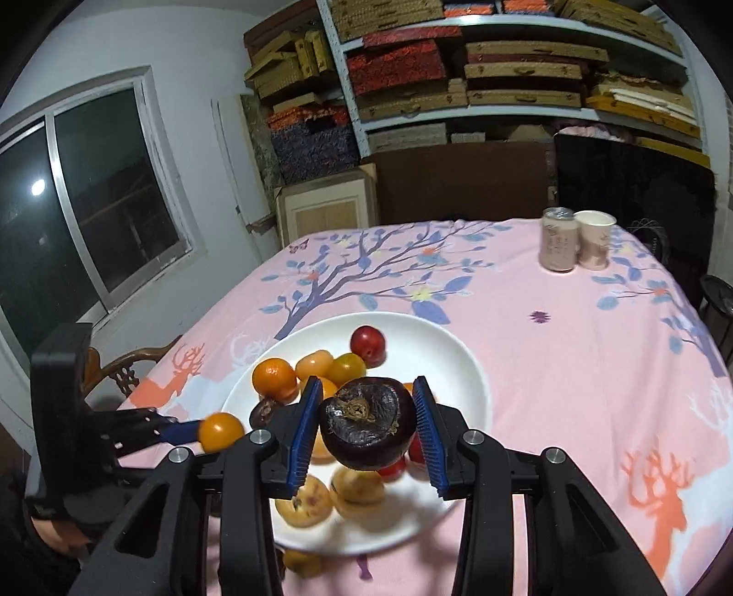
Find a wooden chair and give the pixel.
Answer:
(124, 367)

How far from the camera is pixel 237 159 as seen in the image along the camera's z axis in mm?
1313

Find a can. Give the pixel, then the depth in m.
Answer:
(558, 239), 0.344 m

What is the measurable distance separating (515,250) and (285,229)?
1420 millimetres

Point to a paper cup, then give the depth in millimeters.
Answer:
(594, 239), 320 millimeters

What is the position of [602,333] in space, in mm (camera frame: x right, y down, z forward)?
(278, 25, 249)

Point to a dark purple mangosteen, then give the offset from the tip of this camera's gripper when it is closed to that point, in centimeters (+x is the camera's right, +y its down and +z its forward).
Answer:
(367, 424), offset (-0.2, 0.6, -2.9)

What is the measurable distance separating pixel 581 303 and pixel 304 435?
0.380 metres

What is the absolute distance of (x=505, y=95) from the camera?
83.8cm

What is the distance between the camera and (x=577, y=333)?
26.6cm

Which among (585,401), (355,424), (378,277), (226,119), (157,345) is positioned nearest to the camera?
(355,424)

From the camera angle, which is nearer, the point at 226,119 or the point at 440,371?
the point at 440,371

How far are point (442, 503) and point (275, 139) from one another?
1898 mm

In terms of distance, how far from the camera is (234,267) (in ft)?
4.774

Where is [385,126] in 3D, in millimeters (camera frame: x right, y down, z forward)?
(81, -909, 1165)

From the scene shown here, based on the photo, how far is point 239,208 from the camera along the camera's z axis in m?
1.414

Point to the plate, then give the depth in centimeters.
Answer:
[467, 362], 24.1 centimeters

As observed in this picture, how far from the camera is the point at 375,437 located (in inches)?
3.80

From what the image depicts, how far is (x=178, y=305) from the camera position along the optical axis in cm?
117.7

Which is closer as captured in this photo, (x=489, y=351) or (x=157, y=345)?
(x=489, y=351)

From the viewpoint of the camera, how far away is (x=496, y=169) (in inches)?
41.22

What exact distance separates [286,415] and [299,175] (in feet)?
5.781
